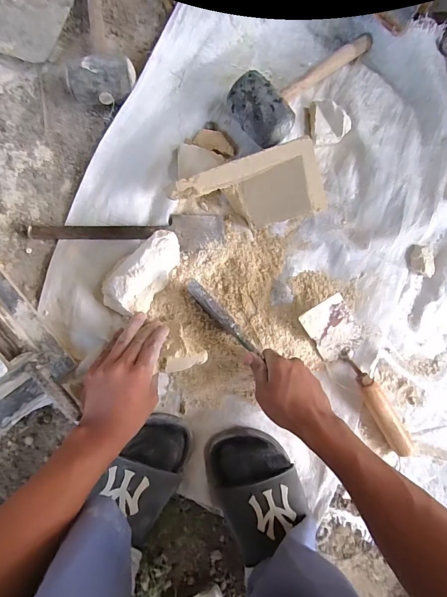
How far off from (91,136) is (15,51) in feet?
0.522

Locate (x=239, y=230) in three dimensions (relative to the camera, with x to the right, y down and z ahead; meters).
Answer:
(0.026, -0.108, 0.558)

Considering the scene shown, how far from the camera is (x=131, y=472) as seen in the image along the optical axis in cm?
44.9

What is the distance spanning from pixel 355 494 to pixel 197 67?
63.0 centimetres

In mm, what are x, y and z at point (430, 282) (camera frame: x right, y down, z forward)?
(337, -25, 574)

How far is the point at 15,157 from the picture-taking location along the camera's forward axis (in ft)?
1.710

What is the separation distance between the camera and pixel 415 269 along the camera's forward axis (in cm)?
56.1

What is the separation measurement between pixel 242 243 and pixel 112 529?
0.400 m

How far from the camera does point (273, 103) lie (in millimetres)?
502

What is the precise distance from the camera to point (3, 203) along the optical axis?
51.4 cm

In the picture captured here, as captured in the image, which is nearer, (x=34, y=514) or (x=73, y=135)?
(x=34, y=514)

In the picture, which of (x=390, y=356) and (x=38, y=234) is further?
(x=390, y=356)

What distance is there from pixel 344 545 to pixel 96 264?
0.553m

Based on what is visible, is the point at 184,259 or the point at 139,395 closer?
the point at 139,395

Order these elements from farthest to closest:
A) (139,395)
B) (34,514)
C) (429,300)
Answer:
(429,300) > (139,395) > (34,514)

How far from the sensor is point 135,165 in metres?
0.534

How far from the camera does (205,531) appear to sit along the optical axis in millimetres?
486

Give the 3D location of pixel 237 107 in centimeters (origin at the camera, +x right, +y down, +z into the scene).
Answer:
(2.0, -28.2, 52.2)

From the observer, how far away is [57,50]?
0.542 m

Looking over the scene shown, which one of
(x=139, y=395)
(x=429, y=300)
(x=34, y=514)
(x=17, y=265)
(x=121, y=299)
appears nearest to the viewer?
(x=34, y=514)

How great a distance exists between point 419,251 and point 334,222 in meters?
0.144

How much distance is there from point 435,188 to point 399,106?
0.152m

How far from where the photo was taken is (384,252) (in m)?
0.555
